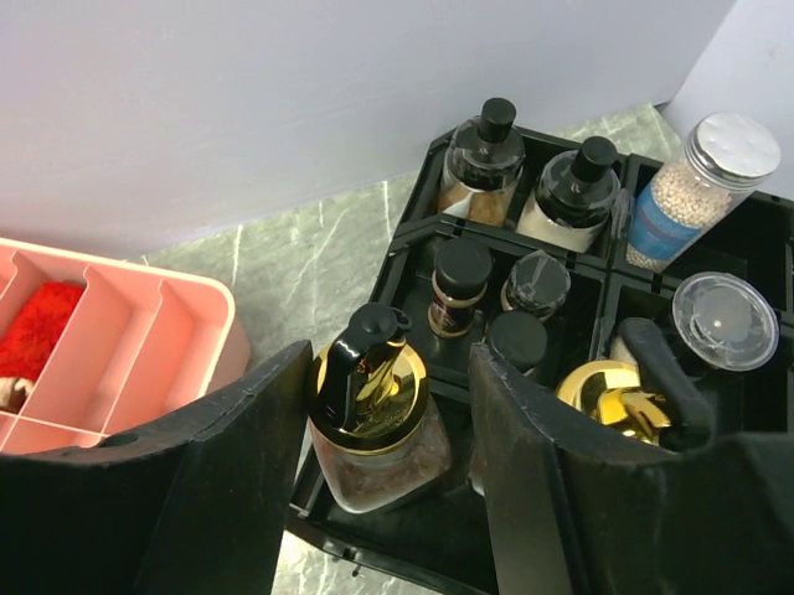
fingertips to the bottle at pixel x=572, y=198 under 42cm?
yes
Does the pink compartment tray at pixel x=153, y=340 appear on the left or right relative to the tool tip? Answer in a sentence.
From the hand's current position, the pink compartment tray at pixel x=153, y=340 is to the left.
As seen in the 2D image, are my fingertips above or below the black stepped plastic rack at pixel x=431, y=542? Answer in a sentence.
In the 2D image, the fingertips are above the black stepped plastic rack at pixel x=431, y=542.
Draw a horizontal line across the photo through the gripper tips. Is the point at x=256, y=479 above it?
No.
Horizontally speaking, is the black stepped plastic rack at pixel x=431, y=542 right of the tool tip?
yes
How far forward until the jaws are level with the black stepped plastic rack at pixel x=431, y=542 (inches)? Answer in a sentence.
Only counting the approach direction, the black stepped plastic rack at pixel x=431, y=542 is forward of the fingertip plane by 0.3in.
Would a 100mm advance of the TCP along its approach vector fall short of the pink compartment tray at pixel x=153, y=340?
yes
